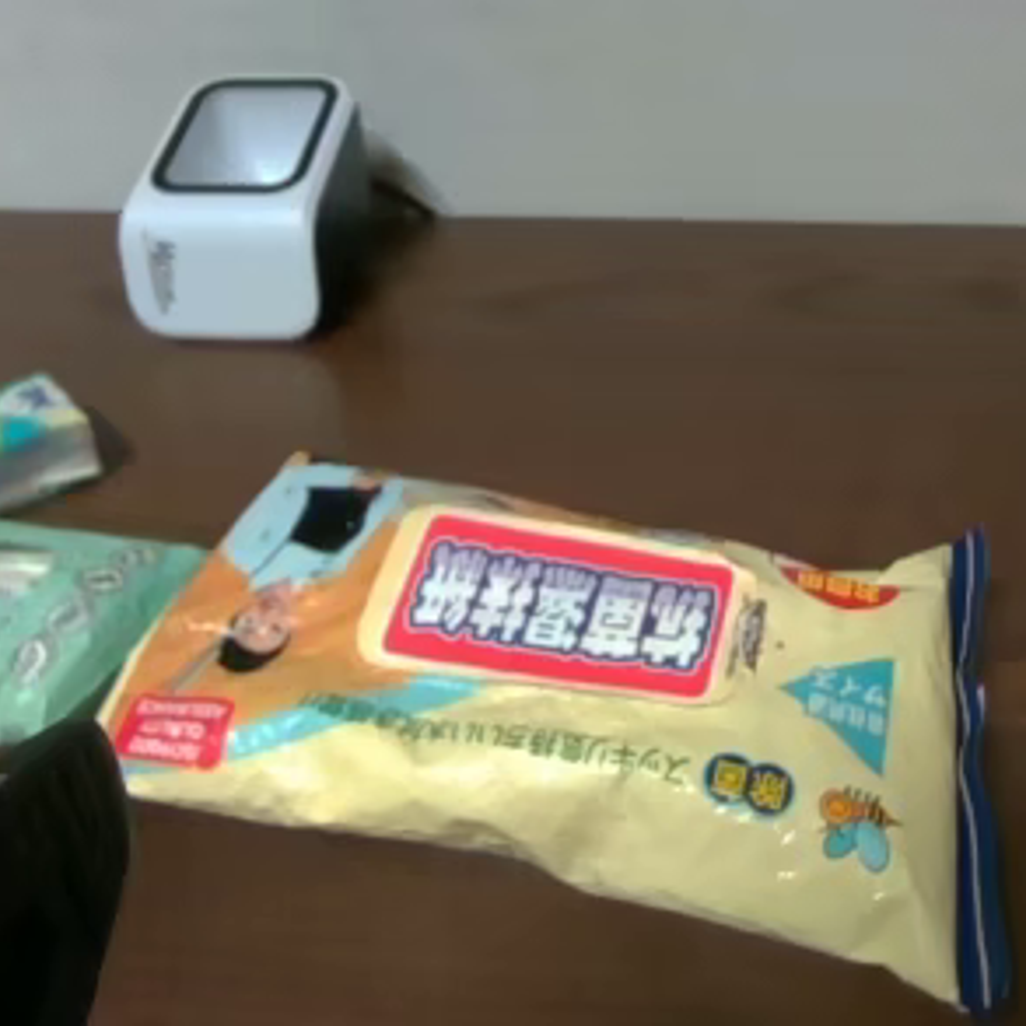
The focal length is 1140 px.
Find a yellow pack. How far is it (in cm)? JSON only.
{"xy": [663, 712], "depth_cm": 25.4}
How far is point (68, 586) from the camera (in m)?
0.313
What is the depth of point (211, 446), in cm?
43.3
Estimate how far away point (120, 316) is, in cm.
52.5
